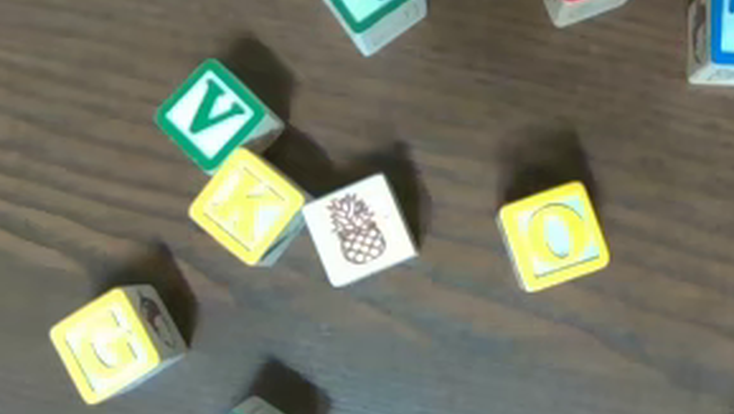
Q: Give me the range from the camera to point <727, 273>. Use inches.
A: 11.6
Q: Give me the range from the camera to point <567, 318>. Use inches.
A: 11.8
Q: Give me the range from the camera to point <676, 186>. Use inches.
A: 11.7
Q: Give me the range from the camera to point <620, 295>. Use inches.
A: 11.7
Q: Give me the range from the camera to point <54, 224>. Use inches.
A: 12.8
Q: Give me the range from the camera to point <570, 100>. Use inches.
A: 12.0
